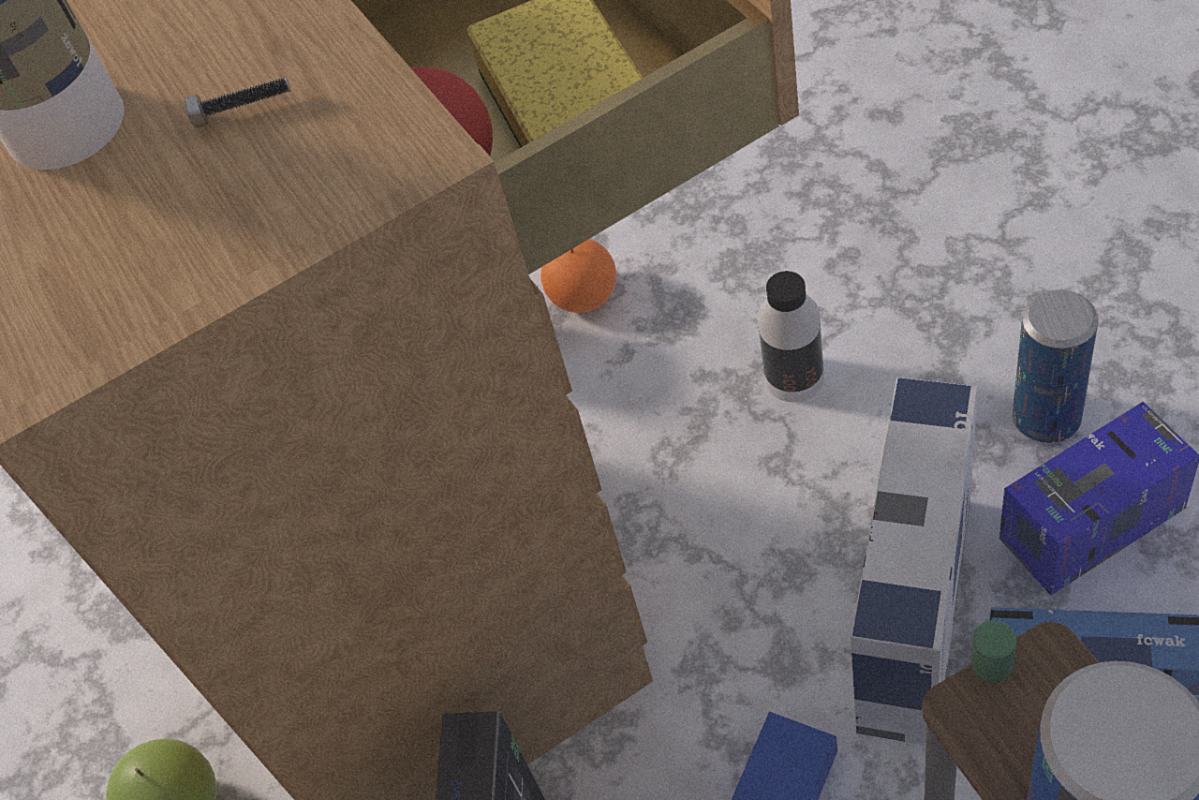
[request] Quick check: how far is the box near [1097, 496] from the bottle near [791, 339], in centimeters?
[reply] 25.7
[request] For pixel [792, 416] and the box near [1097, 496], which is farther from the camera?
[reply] pixel [792, 416]
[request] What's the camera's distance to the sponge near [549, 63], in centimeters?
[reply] 84.4
